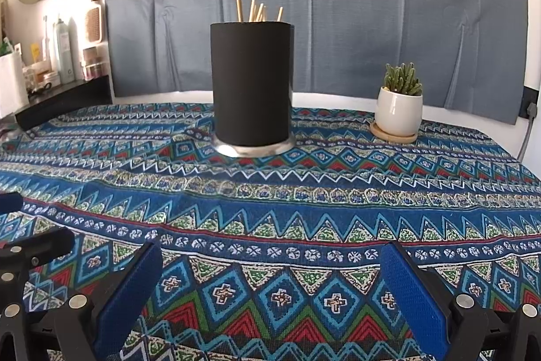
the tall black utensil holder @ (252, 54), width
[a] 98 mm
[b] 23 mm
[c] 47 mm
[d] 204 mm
a
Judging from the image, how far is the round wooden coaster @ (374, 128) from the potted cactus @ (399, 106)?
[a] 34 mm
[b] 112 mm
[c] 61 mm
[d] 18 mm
c
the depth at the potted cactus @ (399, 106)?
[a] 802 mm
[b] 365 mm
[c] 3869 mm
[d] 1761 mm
b
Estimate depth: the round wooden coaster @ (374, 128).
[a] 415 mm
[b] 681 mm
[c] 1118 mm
a
